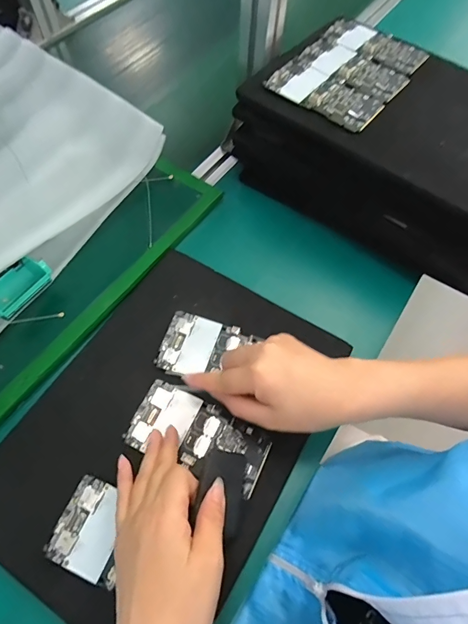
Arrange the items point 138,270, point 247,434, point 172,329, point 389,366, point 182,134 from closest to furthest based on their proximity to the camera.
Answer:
1. point 389,366
2. point 247,434
3. point 172,329
4. point 138,270
5. point 182,134

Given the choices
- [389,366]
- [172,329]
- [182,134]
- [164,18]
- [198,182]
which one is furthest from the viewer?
[182,134]

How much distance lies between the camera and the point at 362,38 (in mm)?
490

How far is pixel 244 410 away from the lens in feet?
1.043

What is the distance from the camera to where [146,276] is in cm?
45.9

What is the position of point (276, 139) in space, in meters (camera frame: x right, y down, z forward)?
(0.051, -0.206, 0.457)

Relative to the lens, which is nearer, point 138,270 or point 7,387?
point 7,387

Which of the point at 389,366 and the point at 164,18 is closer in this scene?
the point at 389,366

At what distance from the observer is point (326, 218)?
19.81 inches

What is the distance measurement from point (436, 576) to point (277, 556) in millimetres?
168

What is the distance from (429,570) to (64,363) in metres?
0.374

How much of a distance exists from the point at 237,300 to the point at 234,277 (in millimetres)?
168

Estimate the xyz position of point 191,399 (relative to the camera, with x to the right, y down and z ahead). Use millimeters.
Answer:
(-42, 87, 379)

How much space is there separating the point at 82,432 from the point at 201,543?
19.9 centimetres

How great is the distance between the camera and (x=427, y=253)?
0.446 meters

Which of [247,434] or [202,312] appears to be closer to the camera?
[247,434]

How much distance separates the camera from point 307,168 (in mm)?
462

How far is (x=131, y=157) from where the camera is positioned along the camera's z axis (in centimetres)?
42.3

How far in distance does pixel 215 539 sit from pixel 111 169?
0.374 meters

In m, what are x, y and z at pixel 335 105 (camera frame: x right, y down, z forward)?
(0.114, -0.233, 0.430)

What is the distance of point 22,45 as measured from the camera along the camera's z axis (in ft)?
1.533

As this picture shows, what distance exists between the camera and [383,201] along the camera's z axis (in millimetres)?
429

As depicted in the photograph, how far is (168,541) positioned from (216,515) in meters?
0.042
